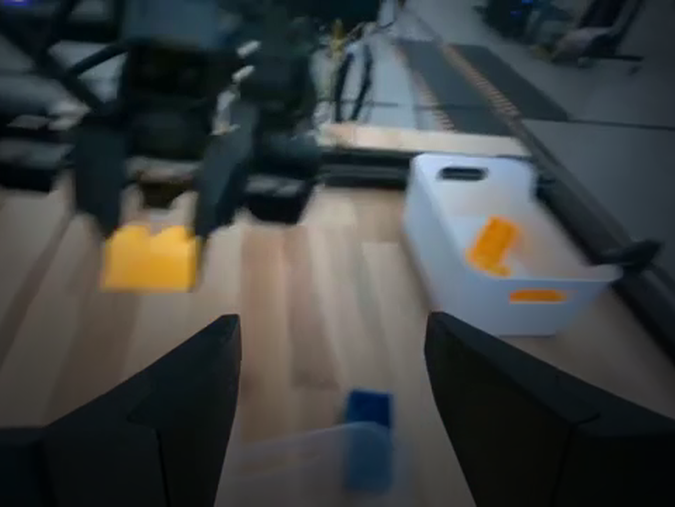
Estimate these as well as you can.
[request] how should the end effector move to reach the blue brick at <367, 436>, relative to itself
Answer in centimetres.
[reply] The blue brick at <367, 436> is 3.3 centimetres right, 13.5 centimetres down and 11.4 centimetres forward.
